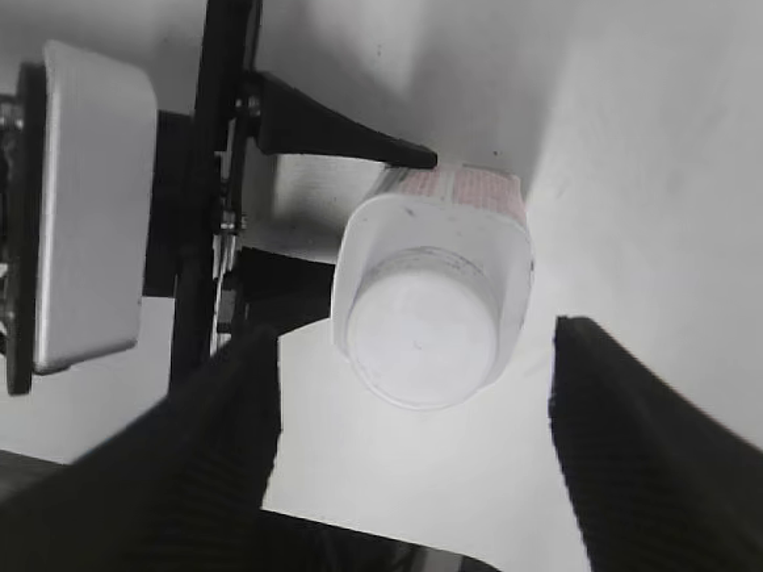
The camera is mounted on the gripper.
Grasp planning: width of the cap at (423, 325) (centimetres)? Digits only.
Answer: 3.8
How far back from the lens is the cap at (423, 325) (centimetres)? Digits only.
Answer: 16.1
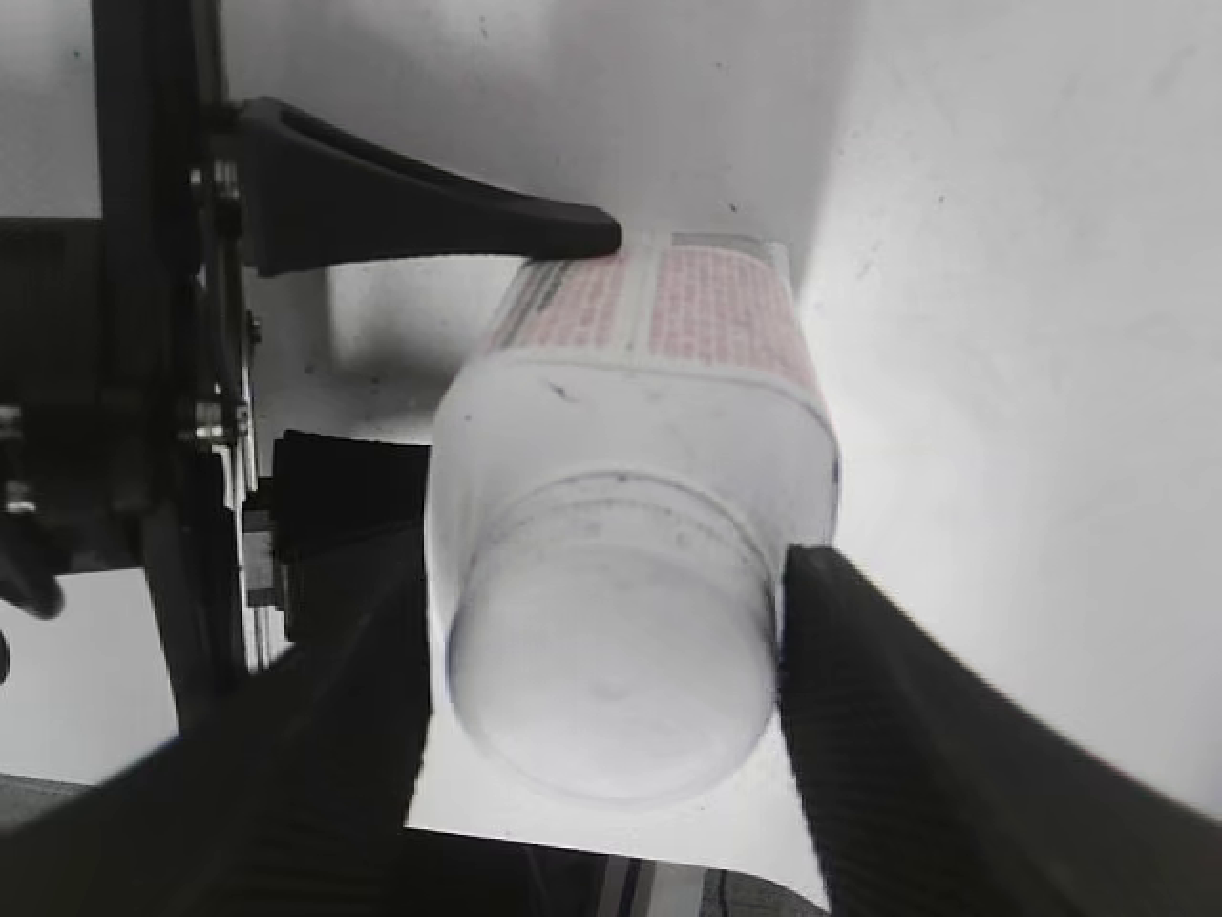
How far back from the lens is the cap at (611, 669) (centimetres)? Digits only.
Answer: 10.4
